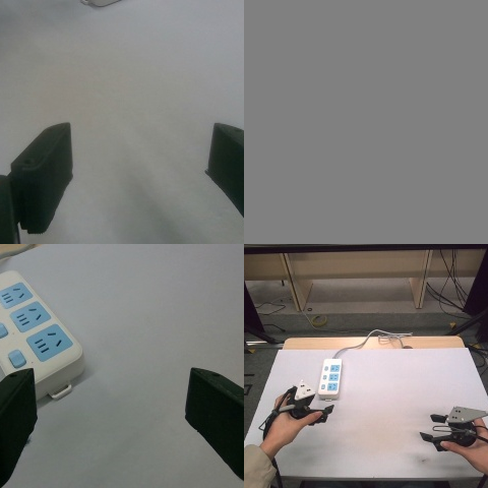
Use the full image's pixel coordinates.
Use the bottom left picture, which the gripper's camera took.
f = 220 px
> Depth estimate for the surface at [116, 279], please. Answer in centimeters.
30.7 cm
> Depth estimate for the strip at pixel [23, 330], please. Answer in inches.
8.1 in
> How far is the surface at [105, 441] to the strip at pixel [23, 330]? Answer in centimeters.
12.9 cm
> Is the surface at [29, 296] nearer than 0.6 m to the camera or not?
yes
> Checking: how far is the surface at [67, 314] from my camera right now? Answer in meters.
0.264 m
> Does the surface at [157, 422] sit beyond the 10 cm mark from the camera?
yes
